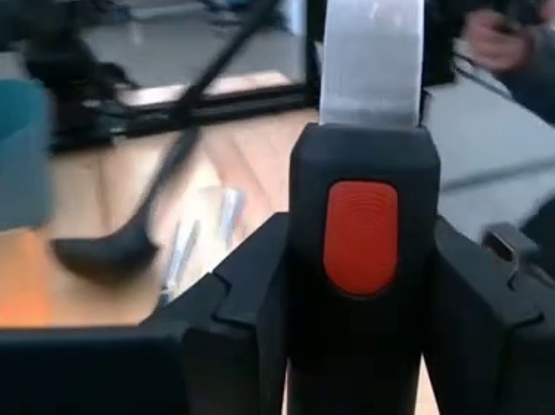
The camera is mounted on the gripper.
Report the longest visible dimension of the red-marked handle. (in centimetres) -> Around 2.0 centimeters.
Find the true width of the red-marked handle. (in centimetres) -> Around 1.3 centimeters.
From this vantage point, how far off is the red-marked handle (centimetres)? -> Around 8.1 centimeters.
